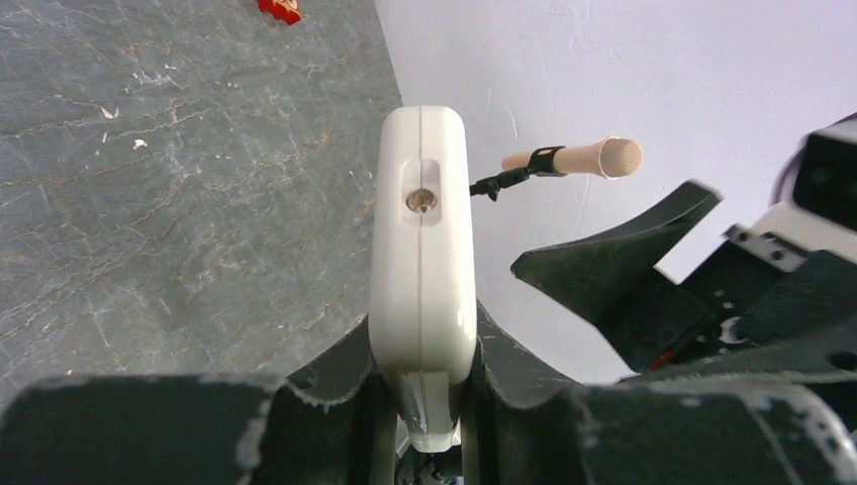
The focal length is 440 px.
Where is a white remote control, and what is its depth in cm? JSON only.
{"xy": [423, 278], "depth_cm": 7.2}
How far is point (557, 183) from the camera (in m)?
0.750
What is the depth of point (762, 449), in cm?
3.2
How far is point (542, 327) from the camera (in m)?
0.801
